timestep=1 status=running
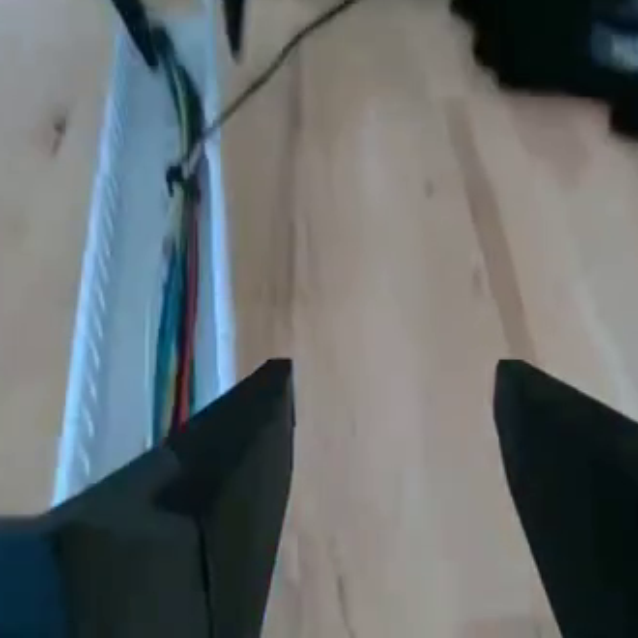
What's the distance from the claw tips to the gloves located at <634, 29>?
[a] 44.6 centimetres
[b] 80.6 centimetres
a
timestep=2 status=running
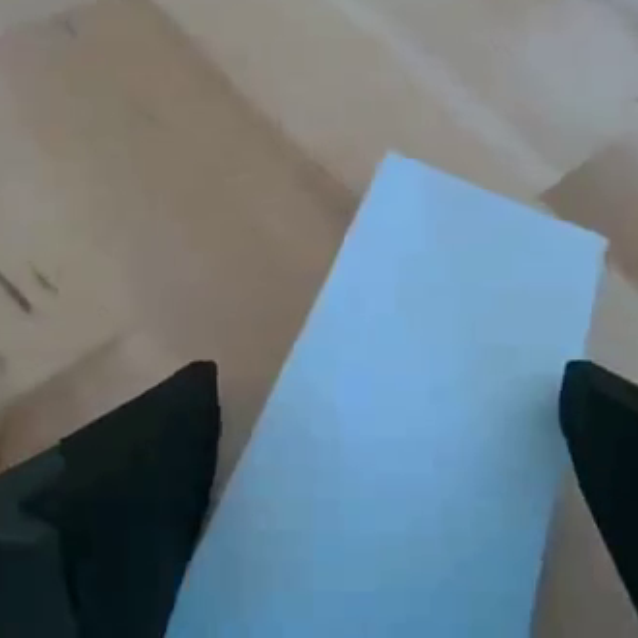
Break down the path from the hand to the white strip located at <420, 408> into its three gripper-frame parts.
right by 0.3 centimetres; down by 0.3 centimetres; back by 0.1 centimetres
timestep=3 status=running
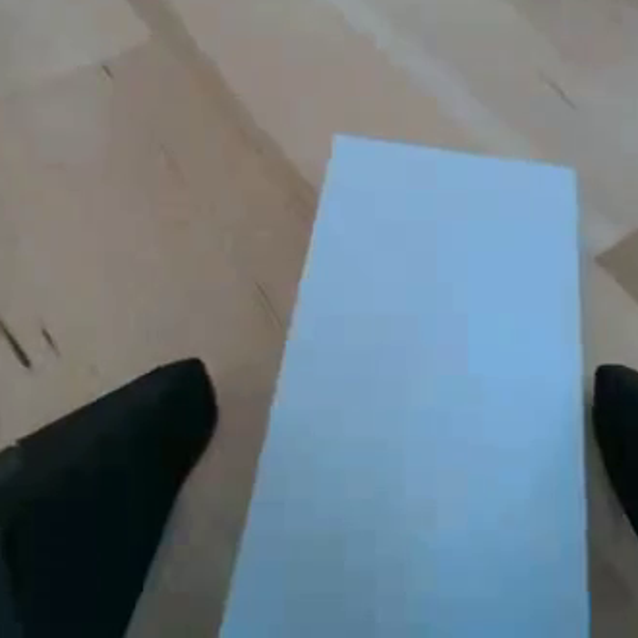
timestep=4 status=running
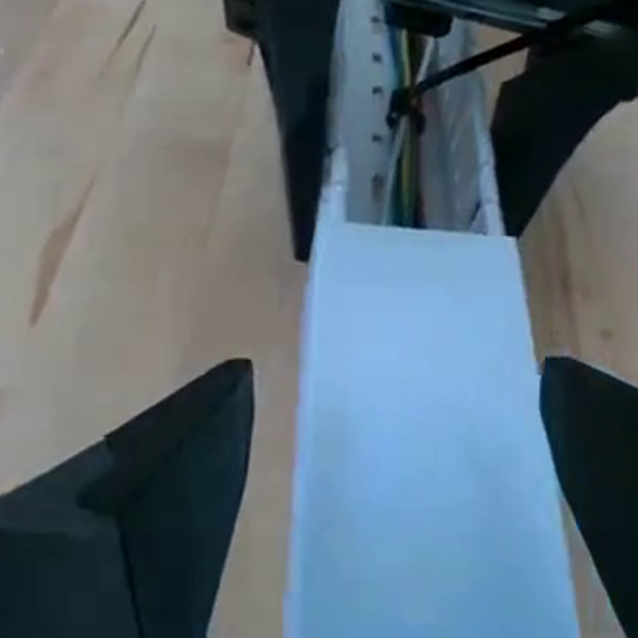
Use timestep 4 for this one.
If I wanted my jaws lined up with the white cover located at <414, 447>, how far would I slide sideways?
right by 0.4 centimetres
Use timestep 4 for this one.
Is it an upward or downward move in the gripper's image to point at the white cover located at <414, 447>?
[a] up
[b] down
b
